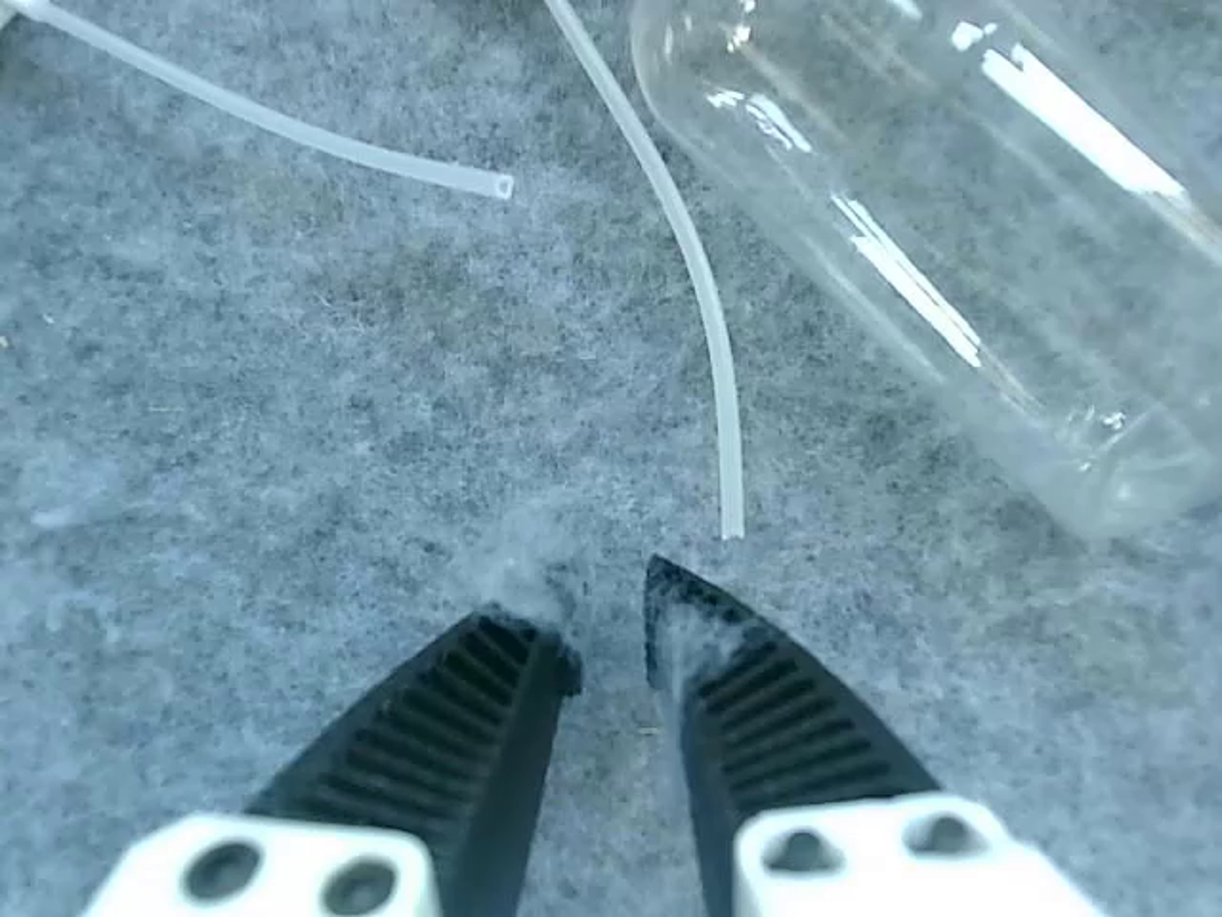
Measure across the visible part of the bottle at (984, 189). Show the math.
Actual size ~ 5.2 cm
Edges: (859, 316), (1103, 70)
Size in pixels = sqrt((1103 - 859)**2 + (316 - 70)**2) = 346 px
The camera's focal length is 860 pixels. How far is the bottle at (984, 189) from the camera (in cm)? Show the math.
Depth = focal length * actual size / size in pixels = 860 * 5.2 / 346 = 12.9 cm
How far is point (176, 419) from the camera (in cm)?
13.8
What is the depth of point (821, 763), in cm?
9.3
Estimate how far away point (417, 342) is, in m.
0.136
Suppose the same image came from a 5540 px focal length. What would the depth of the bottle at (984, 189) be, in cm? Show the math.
Depth = focal length * actual size / size in pixels = 5540 * 5.2 / 346 = 83.3 cm
